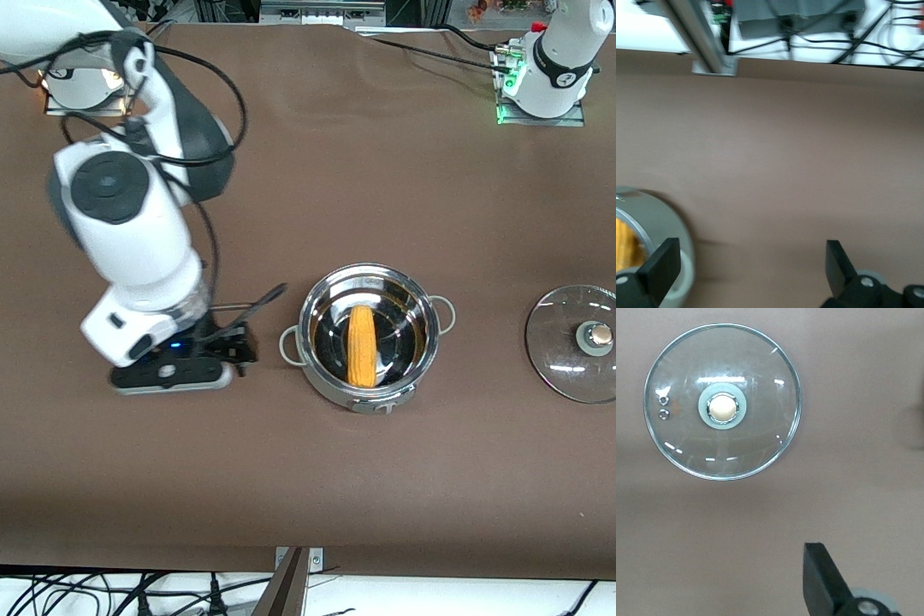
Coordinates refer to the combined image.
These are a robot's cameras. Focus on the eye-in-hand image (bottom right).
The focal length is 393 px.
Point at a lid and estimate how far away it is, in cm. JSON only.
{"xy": [722, 403], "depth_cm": 54.6}
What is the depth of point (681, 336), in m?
0.586
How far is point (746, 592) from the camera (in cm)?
63.3
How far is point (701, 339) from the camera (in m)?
0.591
